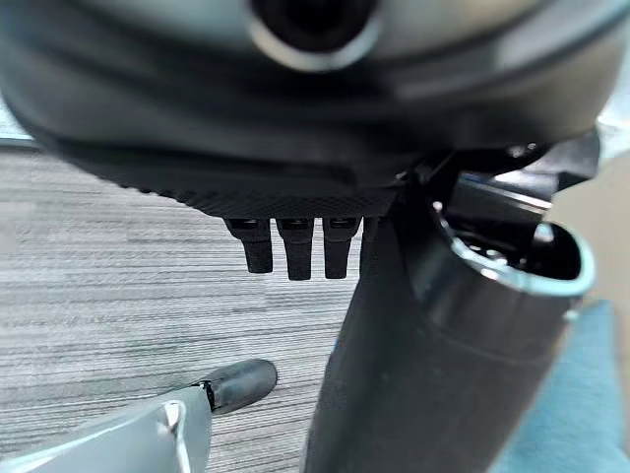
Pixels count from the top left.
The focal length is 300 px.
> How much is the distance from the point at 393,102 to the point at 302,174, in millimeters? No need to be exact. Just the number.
22
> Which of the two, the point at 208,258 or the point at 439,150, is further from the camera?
point at 208,258
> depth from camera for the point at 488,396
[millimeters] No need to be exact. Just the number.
65
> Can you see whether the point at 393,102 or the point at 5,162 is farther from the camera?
point at 5,162
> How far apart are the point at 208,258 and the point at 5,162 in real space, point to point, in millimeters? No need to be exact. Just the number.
425
